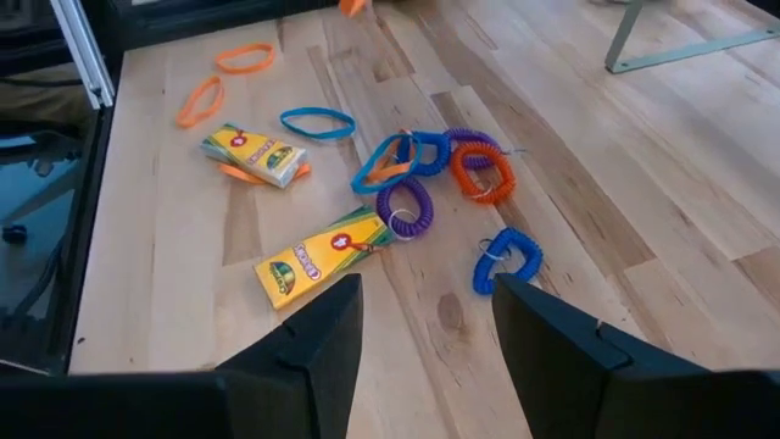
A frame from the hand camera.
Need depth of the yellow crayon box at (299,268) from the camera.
Roughly 0.276 m.

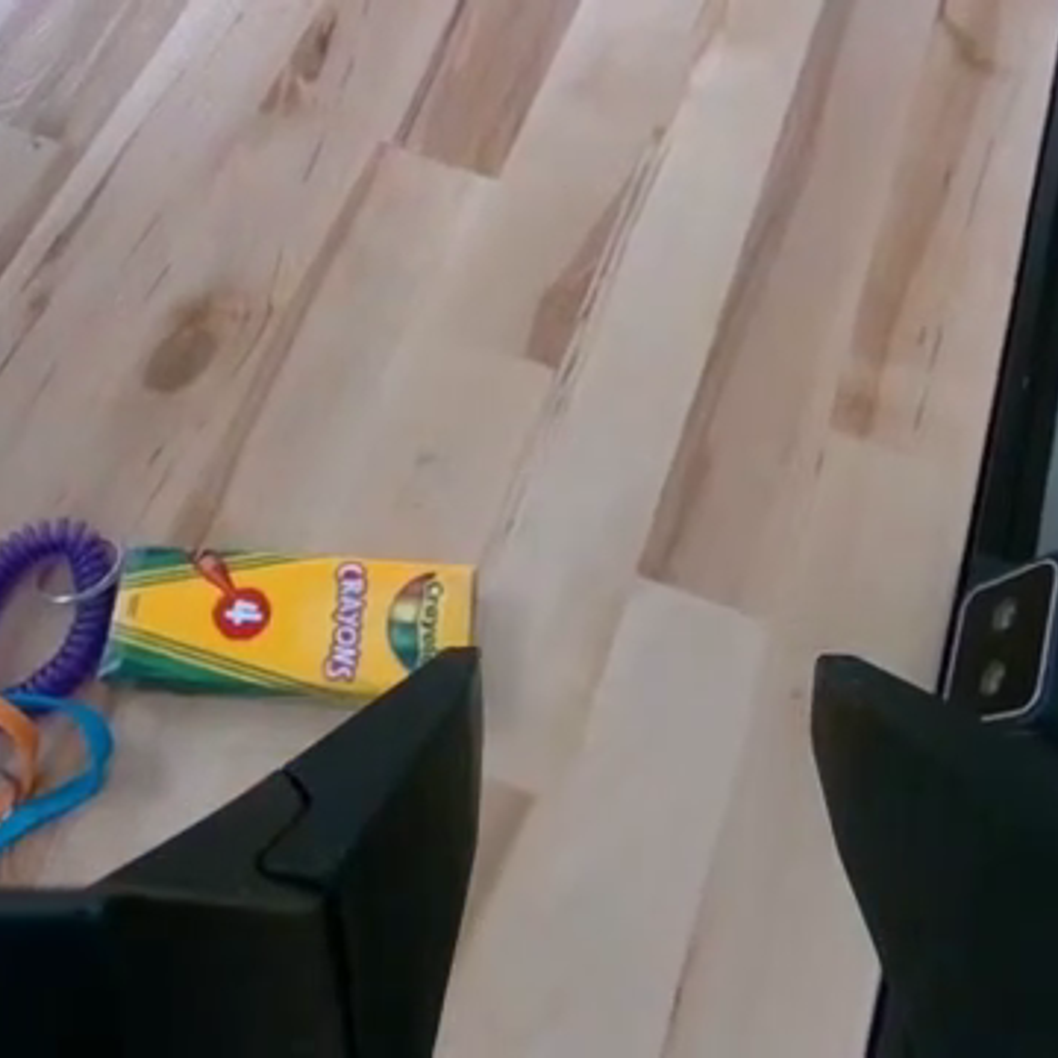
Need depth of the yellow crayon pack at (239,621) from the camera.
Roughly 0.258 m.

